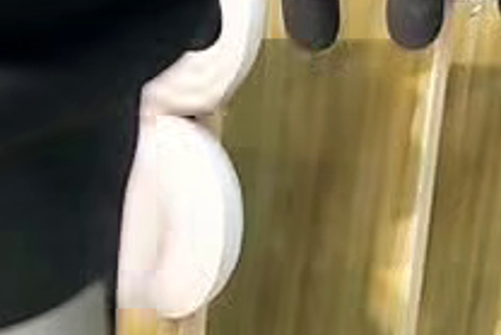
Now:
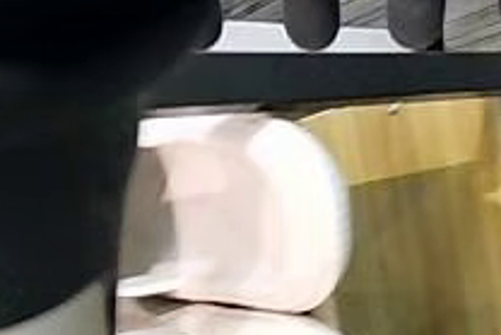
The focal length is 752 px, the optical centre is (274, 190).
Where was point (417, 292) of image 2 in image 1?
[314, 162]
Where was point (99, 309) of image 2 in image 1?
on the gripper
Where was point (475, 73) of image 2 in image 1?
out of view
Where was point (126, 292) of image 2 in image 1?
hidden
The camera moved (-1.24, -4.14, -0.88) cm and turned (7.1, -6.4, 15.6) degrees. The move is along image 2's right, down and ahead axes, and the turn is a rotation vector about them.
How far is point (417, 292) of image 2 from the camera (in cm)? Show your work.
In image 1: (314, 162)
Lens distortion: small
Without the rotation = (314, 162) rotated by (-7.1, 6.4, -15.6) degrees = (402, 233)
Shift in y = 233 - 292 = -59 px
Pixels from centre = 233 - 190 = 43 px
Depth = (focal length * move down - pixels from centre * move ahead) / shift = (752 * (-4.14) - 43 * (-0.88)) / (-59) = (-3113.28 - (-37.84)) / (-59) = -3075.44 / (-59) = 52.1 cm
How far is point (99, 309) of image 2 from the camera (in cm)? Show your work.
In image 1: it moves with the camera, so can't triangulate
Depth ~ 6.5 cm
